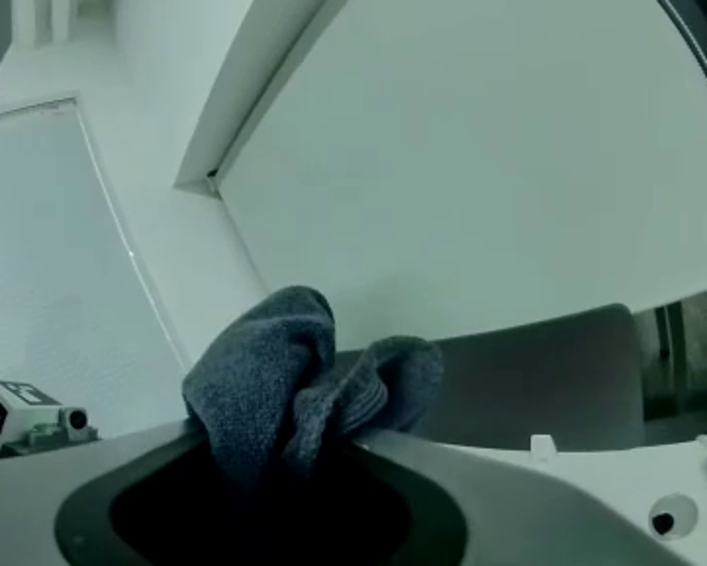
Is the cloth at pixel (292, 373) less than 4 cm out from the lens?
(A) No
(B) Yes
(A) No

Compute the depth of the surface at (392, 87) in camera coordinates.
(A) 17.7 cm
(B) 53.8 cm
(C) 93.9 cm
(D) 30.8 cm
(B) 53.8 cm

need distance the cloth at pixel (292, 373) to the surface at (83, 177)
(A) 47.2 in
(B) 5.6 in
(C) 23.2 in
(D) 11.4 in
(A) 47.2 in

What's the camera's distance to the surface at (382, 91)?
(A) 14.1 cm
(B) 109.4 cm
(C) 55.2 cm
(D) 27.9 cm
(C) 55.2 cm

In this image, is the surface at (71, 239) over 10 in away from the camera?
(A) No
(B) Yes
(B) Yes

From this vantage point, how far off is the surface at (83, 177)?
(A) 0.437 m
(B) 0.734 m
(B) 0.734 m

